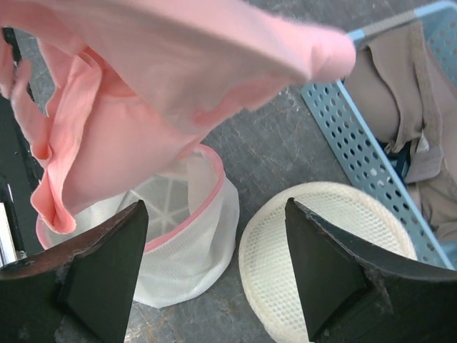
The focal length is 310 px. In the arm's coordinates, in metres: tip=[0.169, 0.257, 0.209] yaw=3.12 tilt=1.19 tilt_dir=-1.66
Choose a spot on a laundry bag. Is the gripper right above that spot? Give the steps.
Laundry bag: pixel (194, 236)
Spot straight below the gripper: (194, 233)
Gap right in the picture ≈ 0.001 m
Gap up in the picture ≈ -0.002 m
Picture right, in the arm's axes = (cos(yaw), sin(yaw)) = (cos(3.12), sin(3.12)) = (-1.000, 0.022)
Picture up, in the arm's axes = (-sin(yaw), cos(yaw)) = (-0.022, -1.000)
Move = gap right × picture right + gap up × picture up = 0.001 × (-1.000, 0.022) + (-0.002) × (-0.022, -1.000) = (-0.001, 0.002) m
Goal = tip + move = (0.169, 0.257) + (-0.001, 0.002) = (0.168, 0.259) m
Length of the move = √((-0.001)² + 0.002²) = 0.002 m
Lined up (within 0.02 m)? 0.002 < 0.02, so yes
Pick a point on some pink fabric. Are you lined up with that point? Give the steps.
Pink fabric: pixel (106, 142)
Spot straight below the gripper: (194, 233)
Gap right in the picture ≈ -0.052 m
Gap up in the picture ≈ 0.027 m
Picture right, in the arm's axes = (cos(yaw), sin(yaw)) = (cos(3.12), sin(3.12)) = (-1.000, 0.022)
Picture up, in the arm's axes = (-sin(yaw), cos(yaw)) = (-0.022, -1.000)
Move = gap right × picture right + gap up × picture up = -0.052 × (-1.000, 0.022) + 0.027 × (-0.022, -1.000) = (0.051, -0.028) m
Goal = tip + move = (0.169, 0.257) + (0.051, -0.028) = (0.220, 0.229) m
Length of the move = √(0.051² + (-0.028)²) = 0.058 m
Lined up (within 0.02 m)? 0.058 ≥ 0.02, so no
